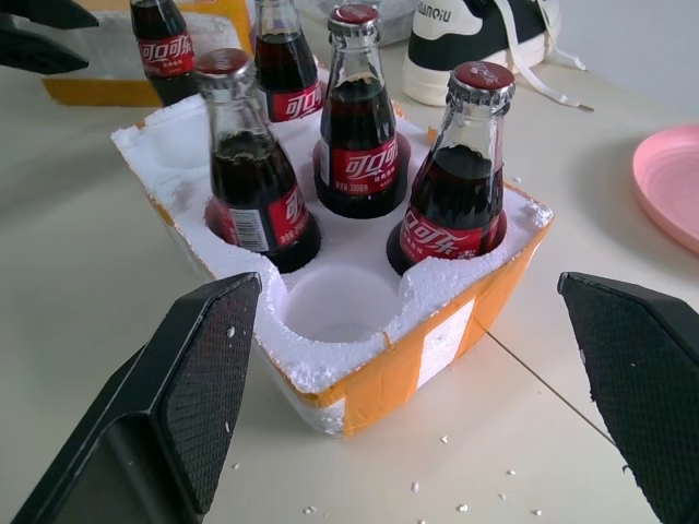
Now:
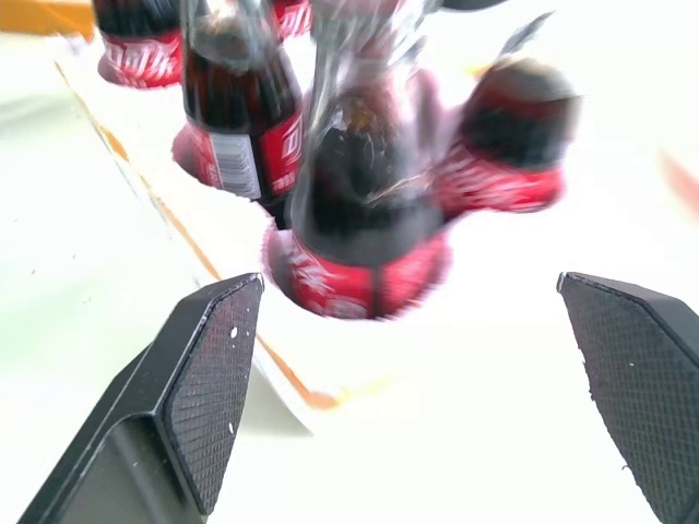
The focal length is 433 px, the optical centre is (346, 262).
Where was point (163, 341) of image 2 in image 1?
on the gripper
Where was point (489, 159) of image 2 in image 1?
[432, 221]
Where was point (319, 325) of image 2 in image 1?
[304, 344]
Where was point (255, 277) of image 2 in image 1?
on the gripper
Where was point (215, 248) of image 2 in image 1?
hidden
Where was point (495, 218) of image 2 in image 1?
[438, 263]
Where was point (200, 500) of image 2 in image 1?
on the gripper
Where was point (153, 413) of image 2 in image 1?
on the gripper
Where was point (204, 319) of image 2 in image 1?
on the gripper
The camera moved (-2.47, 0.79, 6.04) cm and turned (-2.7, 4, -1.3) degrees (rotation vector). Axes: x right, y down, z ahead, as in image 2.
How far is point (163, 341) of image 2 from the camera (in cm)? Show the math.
Match in image 1: it moves with the camera, so can't triangulate
Depth by eye ≈ 6.8 cm
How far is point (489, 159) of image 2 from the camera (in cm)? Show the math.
Match in image 1: (432, 221)
Lens distortion: small
Without the rotation = (432, 221) rotated by (2.7, -4, 1.3) degrees = (402, 203)
Disparity in x = 402 − 489 = -87 px
Pixels from centre = 402 − 346 = 56 px
Depth = (focal length × move right − pixels from centre × move ahead) / disparity = (433 × (-2.47) − 56 × 6.04) / (-87) = (-1069.51 − 338.24) / (-87) = -1407.75 / (-87) = 16.2 cm
